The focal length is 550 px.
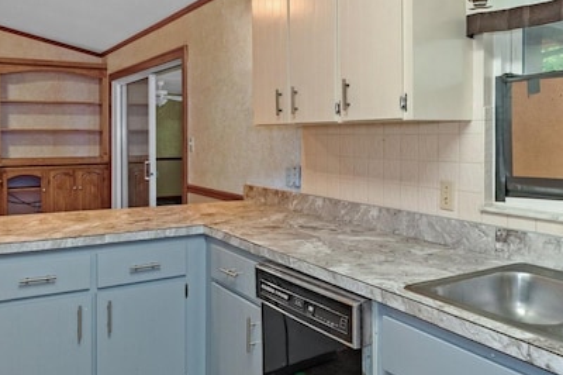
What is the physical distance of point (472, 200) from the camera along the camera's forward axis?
6.68ft

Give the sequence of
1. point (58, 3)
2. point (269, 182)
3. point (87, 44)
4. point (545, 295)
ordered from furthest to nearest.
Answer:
1. point (87, 44)
2. point (58, 3)
3. point (269, 182)
4. point (545, 295)

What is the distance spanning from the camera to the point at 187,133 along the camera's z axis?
4.37 m

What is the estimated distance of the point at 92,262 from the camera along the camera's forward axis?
2367mm

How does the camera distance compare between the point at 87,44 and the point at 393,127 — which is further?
the point at 87,44

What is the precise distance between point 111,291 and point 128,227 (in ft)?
0.93

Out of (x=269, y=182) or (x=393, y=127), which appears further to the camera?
(x=269, y=182)

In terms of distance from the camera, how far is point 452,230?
2079 millimetres

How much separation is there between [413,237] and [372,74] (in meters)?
0.69

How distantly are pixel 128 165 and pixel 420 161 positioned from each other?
469 cm

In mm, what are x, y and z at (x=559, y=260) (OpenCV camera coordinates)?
(873, 227, 1714)

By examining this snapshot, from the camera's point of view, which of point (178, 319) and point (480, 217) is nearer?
point (480, 217)

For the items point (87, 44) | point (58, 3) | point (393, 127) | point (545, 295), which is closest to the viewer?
point (545, 295)

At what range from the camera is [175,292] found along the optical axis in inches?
101

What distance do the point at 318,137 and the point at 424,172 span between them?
758 mm

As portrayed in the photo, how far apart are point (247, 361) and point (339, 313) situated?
767 millimetres

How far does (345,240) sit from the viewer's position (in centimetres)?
222

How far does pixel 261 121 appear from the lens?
109 inches

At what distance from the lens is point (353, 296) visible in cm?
165

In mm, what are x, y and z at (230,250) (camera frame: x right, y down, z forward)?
(-222, 271, 2403)

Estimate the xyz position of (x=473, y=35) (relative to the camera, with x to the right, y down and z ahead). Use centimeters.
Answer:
(71, -56, 201)

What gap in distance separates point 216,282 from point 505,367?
5.02 feet

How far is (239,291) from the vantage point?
232 centimetres
